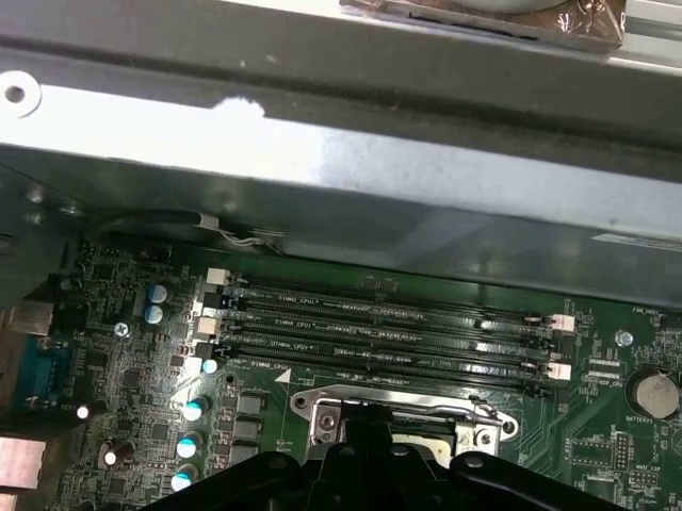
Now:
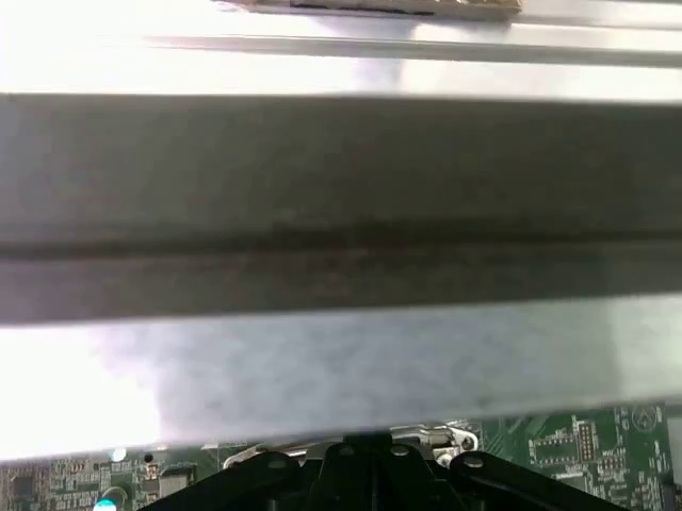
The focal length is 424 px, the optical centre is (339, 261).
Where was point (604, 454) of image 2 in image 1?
[638, 467]
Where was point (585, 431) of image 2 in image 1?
[622, 442]
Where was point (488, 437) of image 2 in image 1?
[528, 425]
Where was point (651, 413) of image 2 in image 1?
out of view
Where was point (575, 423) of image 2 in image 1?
[614, 432]
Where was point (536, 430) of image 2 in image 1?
[575, 430]
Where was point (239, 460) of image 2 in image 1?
[303, 398]
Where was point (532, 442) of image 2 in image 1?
[569, 440]
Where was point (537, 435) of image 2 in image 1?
[575, 435]
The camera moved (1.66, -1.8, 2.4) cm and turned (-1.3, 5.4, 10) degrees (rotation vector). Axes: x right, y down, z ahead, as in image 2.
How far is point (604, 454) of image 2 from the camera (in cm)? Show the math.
Same point in image 1: (638, 467)
Lens distortion: small
Without the rotation = (638, 467) rotated by (1.3, -5.4, -10) degrees = (607, 396)
Shift in y = 396 − 454 = -58 px
Pixels from centre = 396 − 261 = 135 px
Depth = (focal length × move down − pixels from centre × move ahead) / shift = (424 × (-1.8) − 135 × 2.4) / (-58) = (-763.2 − 324) / (-58) = -1087.2 / (-58) = 18.7 cm
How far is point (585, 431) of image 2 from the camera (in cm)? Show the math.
Same point in image 1: (622, 442)
Lens distortion: small
Without the rotation = (622, 442) rotated by (1.3, -5.4, -10) degrees = (590, 376)
Shift in y = 376 − 431 = -55 px
Pixels from centre = 376 − 261 = 115 px
Depth = (focal length × move down − pixels from centre × move ahead) / shift = (424 × (-1.8) − 115 × 2.4) / (-55) = (-763.2 − 276) / (-55) = -1039.2 / (-55) = 18.9 cm
